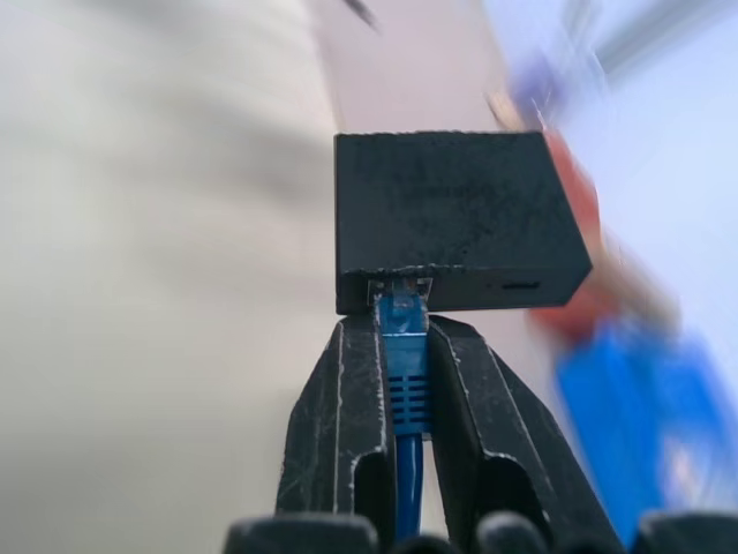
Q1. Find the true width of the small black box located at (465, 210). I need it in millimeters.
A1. about 51mm

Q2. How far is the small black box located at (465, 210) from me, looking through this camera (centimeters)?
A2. about 9.8cm

